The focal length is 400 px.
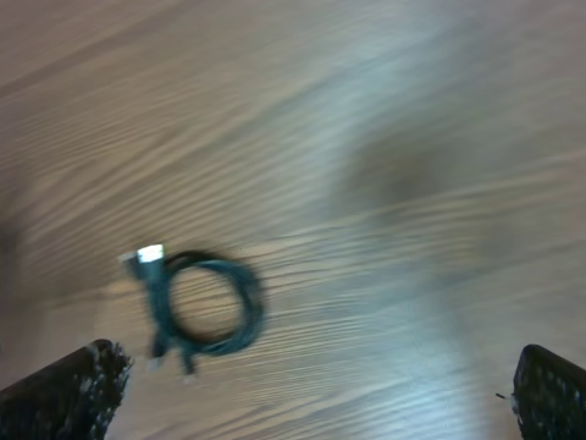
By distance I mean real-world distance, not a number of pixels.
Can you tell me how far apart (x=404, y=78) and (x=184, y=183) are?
0.212 m

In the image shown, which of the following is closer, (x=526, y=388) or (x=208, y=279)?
(x=526, y=388)

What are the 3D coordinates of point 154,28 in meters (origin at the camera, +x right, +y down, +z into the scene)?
(-0.118, -0.163, 0.346)

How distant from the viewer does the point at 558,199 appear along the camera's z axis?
299mm

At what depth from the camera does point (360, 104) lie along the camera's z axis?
1.047 feet

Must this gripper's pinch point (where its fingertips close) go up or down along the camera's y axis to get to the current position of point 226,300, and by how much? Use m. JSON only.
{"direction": "down", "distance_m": 0.043}

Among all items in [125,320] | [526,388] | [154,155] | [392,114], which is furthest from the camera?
[125,320]

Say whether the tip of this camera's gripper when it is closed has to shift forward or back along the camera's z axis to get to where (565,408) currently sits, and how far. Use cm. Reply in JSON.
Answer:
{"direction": "back", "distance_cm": 2.3}

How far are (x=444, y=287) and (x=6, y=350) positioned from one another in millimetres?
475

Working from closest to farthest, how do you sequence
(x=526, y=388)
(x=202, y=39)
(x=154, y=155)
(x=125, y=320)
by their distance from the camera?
(x=526, y=388) < (x=202, y=39) < (x=154, y=155) < (x=125, y=320)

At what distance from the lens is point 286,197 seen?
1.152ft

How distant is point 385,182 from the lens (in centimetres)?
32.8

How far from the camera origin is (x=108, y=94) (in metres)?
0.369

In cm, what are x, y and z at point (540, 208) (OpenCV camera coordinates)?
(20.0, -0.9, 30.4)

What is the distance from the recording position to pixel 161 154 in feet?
1.213

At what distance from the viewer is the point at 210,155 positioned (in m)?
0.359

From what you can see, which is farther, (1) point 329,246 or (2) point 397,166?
(1) point 329,246

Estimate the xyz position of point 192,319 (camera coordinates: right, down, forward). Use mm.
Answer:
(-99, 98, 401)

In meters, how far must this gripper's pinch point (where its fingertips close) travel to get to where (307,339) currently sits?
0.293

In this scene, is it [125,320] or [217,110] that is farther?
[125,320]

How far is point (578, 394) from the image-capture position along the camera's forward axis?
0.068 m

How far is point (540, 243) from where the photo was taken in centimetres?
31.0

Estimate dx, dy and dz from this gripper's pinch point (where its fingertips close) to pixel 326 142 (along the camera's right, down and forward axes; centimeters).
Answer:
(2.1, -9.9, 23.8)

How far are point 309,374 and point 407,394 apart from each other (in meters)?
0.095

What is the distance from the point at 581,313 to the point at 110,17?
47.6cm

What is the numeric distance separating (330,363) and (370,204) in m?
0.159

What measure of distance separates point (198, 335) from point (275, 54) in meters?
0.274
